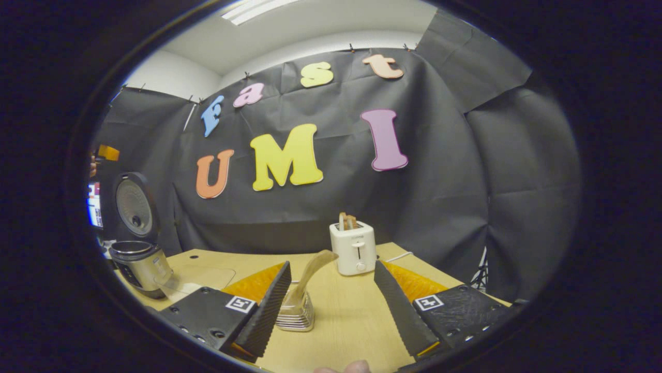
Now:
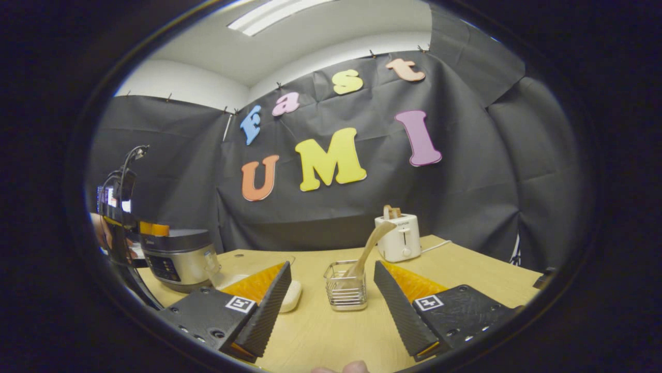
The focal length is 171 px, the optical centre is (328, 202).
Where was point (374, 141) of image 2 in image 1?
[335, 140]
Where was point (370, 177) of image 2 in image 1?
[327, 180]
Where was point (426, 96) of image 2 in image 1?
[400, 95]
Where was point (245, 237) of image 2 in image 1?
[200, 236]
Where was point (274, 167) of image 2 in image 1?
[228, 162]
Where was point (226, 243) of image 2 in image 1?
[182, 241]
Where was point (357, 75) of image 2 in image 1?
[328, 68]
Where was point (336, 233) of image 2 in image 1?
[289, 238]
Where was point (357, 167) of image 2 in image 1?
[313, 167]
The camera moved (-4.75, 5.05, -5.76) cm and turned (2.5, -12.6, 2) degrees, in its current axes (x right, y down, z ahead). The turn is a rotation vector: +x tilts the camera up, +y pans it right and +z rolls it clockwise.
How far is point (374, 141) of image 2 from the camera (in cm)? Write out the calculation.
Same point in image 1: (335, 140)
Lens distortion: too large to triangulate
Estimated depth ≈ 75.5 cm
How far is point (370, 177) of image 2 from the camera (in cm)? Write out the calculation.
Same point in image 1: (327, 180)
Lens distortion: small
With the camera's turn undone = (327, 180) rotated by (-2.5, 12.6, -2) degrees = (364, 187)
Shift in y = 187 - 177 = 10 px
Pixels from centre = 187 - 202 = -15 px
Depth = (focal length × move down - pixels from centre × move ahead) / shift = (171 × 5.05 - (-15) × (-5.76)) / 10 = (863.55 - 86.4) / 10 = 777.15 / 10 = 77.7 cm
